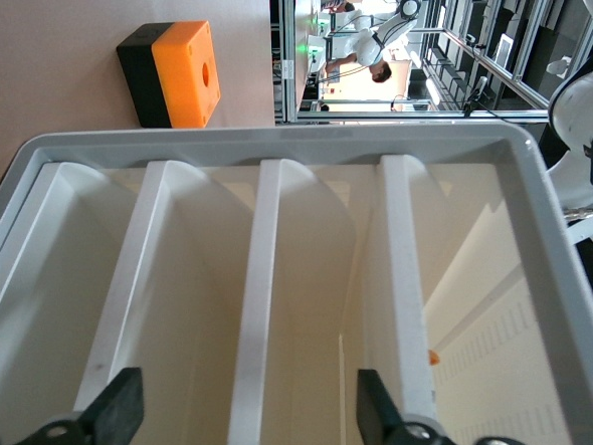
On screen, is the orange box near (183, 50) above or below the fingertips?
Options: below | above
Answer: above
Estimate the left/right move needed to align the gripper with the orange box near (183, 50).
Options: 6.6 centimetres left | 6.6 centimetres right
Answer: 6.6 centimetres left
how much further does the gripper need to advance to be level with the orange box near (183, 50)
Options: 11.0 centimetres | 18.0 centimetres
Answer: 18.0 centimetres
